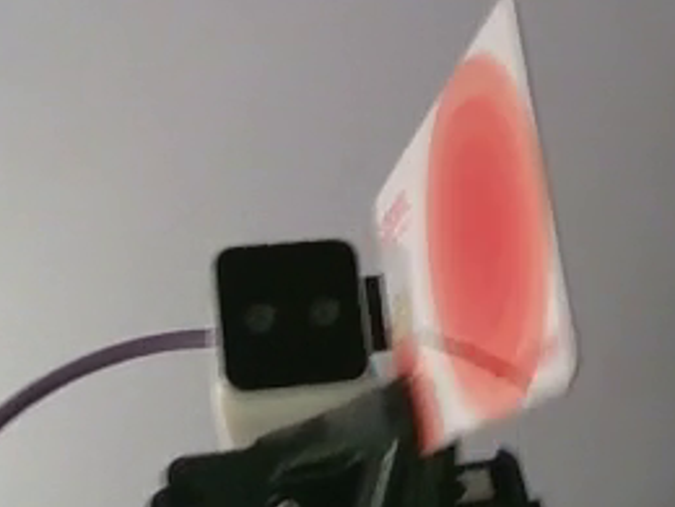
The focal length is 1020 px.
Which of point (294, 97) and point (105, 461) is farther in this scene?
point (294, 97)

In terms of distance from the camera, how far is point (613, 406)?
0.743m

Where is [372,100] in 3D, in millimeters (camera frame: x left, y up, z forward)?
(-28, 118, 780)

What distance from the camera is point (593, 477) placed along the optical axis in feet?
2.407

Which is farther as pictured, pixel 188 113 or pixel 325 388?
pixel 188 113

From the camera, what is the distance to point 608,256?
76.2 cm

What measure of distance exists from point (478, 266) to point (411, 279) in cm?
3.5

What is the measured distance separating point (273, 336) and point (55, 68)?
21.97 inches

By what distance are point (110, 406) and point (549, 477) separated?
319mm

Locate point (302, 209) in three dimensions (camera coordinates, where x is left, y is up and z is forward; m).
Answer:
(0.025, 0.033, 0.764)

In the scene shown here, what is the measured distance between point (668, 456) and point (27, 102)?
0.545m

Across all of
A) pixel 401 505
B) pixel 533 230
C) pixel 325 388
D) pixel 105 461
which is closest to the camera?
pixel 533 230

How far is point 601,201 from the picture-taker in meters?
0.770

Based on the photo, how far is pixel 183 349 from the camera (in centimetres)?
74.1

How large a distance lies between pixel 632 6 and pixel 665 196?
159 millimetres

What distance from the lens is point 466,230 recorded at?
15.3 cm

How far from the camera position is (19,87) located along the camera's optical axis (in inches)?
30.51

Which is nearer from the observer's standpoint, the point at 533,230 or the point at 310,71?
the point at 533,230

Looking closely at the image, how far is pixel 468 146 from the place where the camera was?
15.0cm

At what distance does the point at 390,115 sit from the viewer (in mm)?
778

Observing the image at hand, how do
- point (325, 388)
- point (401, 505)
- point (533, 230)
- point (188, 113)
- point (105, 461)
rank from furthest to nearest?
point (188, 113), point (105, 461), point (325, 388), point (401, 505), point (533, 230)

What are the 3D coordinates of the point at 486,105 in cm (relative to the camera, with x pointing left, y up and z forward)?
(-2.1, 2.1, 14.2)

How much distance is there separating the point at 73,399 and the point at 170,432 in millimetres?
72
